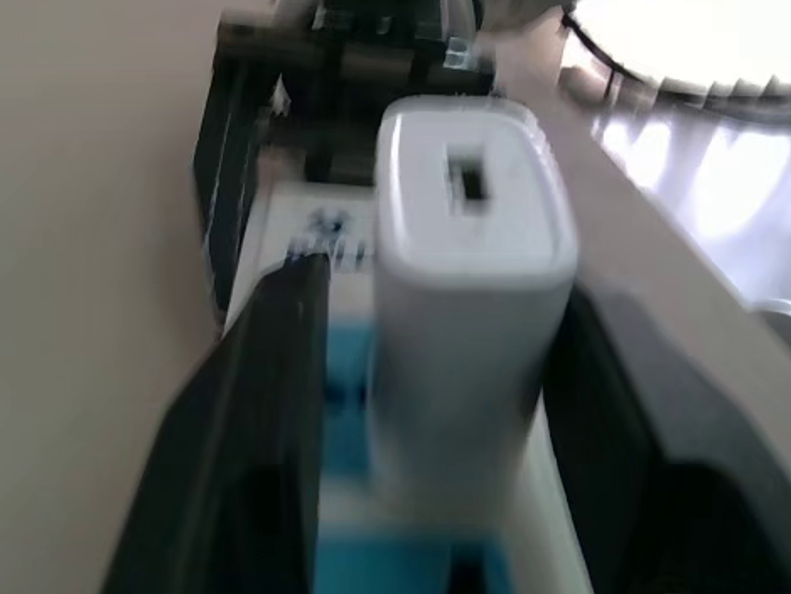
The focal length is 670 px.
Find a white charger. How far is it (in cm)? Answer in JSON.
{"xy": [473, 255], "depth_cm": 8.0}
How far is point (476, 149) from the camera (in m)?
0.096
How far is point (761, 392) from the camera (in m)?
0.172
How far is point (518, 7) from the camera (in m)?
0.277
